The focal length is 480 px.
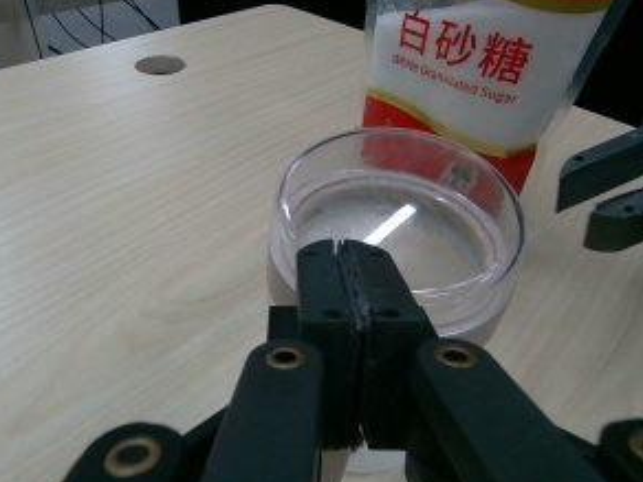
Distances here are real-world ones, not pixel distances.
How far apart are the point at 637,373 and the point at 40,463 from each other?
0.27 metres

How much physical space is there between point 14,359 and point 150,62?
1.128 ft

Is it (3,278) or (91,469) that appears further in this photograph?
(3,278)

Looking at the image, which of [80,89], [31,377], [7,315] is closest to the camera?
[31,377]

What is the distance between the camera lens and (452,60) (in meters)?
0.26

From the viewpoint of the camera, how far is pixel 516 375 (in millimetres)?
234

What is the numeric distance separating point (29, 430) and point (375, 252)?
16.4cm

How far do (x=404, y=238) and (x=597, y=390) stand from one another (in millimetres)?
143

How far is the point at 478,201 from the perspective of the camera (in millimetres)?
168

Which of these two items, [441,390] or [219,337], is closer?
[441,390]

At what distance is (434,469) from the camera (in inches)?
2.83

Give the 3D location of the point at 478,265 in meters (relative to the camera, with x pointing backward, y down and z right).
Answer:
(-0.154, 0.008, 0.050)

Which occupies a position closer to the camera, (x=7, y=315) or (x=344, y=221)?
(x=344, y=221)

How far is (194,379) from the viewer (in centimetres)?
21.2

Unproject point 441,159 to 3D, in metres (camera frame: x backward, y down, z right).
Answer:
(-0.175, -0.029, 0.043)

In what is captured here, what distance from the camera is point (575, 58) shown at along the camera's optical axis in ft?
0.79

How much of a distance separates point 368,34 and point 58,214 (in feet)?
0.71

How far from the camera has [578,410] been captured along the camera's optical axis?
222 millimetres

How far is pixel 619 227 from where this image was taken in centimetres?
20.7

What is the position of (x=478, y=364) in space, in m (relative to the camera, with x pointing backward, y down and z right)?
(-0.071, 0.018, 0.023)

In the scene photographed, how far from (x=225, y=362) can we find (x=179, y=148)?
0.625 feet

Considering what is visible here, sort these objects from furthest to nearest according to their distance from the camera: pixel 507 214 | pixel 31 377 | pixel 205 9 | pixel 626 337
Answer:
pixel 205 9
pixel 626 337
pixel 31 377
pixel 507 214

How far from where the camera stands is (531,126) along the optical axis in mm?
263
